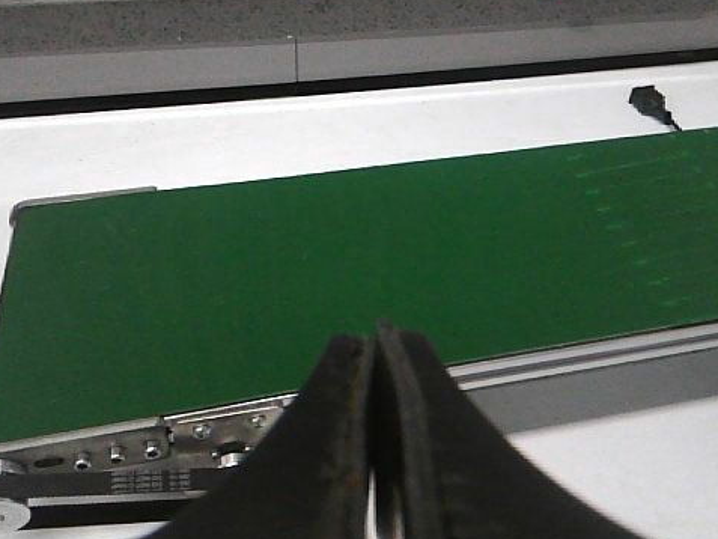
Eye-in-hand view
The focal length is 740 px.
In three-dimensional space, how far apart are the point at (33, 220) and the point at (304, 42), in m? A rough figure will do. 0.27 m.
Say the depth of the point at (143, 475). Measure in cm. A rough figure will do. 33 cm.
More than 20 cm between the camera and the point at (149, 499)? Yep.
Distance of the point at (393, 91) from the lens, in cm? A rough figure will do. 62 cm.
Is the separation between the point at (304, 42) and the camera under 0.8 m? Yep.
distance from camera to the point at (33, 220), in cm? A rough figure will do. 41 cm.
